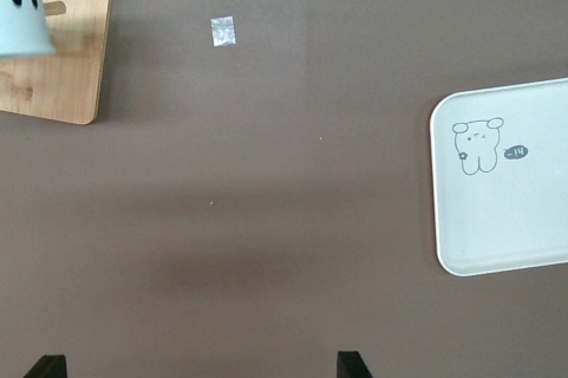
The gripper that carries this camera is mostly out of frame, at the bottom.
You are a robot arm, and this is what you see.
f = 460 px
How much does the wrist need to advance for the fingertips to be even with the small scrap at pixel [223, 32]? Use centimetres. About 35.4 centimetres
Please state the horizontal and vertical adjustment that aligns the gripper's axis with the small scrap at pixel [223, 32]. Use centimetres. 0.1 centimetres left and 20.5 centimetres up
